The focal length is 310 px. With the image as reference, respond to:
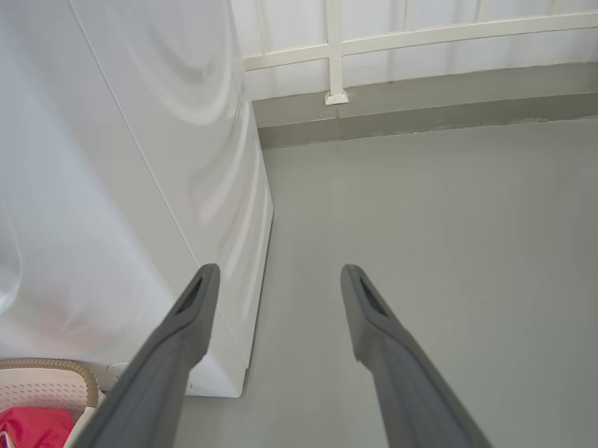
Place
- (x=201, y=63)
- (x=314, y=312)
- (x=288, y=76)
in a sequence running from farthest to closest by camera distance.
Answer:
(x=288, y=76) > (x=314, y=312) > (x=201, y=63)

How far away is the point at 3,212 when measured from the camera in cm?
18.5

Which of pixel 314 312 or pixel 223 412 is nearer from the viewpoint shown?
pixel 223 412

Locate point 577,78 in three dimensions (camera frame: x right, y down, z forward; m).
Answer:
(0.802, -0.421, 0.916)

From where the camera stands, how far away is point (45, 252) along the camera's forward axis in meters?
0.210

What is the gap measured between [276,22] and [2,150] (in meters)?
0.924

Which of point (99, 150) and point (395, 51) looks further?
point (395, 51)

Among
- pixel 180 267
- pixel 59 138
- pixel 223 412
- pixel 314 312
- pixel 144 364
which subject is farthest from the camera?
pixel 314 312

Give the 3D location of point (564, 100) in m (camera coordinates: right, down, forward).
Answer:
(0.713, -0.334, 0.862)

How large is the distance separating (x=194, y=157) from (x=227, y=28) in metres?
0.261

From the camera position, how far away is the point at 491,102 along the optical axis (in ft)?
2.866

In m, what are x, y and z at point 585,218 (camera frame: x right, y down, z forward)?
(0.534, -0.011, 0.604)

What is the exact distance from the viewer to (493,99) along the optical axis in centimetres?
88.1

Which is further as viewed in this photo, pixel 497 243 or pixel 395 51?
pixel 395 51

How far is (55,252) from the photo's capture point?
0.692 ft

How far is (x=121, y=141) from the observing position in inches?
7.46

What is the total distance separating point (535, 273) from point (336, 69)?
28.40 inches

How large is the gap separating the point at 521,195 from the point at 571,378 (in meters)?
0.388

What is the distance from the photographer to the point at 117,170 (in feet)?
0.606

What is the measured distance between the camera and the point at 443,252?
587mm

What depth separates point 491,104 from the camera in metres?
0.877

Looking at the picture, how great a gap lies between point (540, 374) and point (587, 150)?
0.627 metres

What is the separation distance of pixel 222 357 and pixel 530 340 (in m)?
0.425
